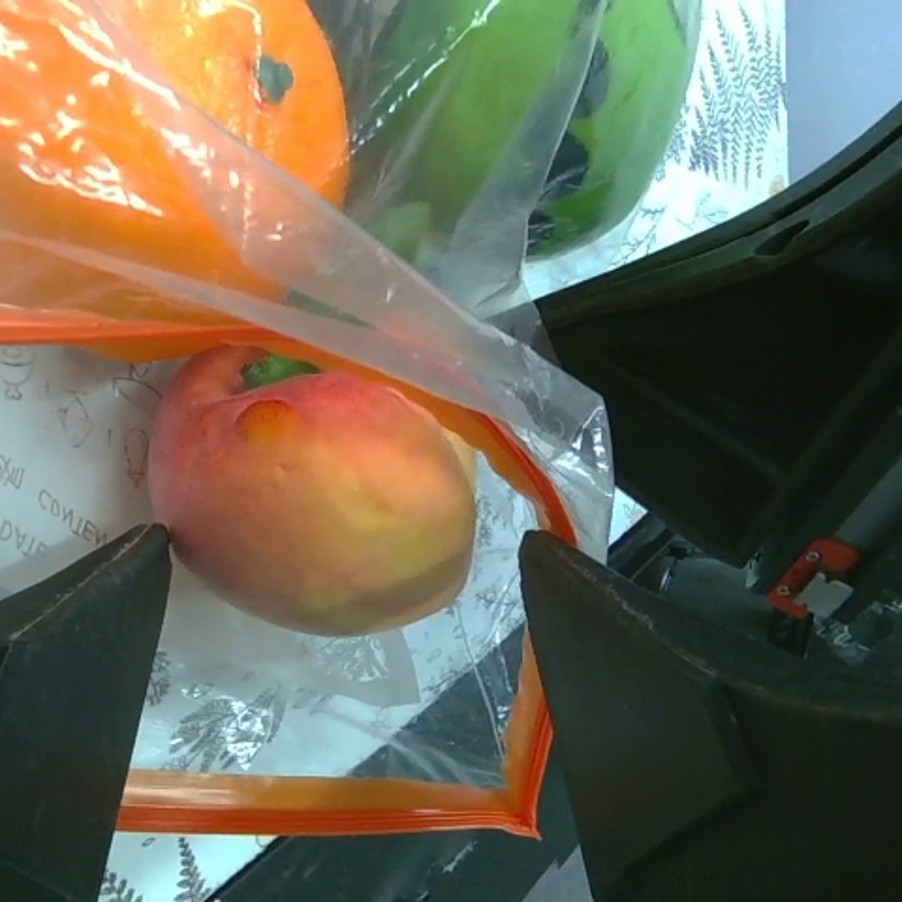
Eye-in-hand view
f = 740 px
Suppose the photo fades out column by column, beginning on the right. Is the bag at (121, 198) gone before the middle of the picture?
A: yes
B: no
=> B
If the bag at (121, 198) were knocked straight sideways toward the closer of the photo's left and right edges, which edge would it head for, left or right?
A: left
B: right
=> A
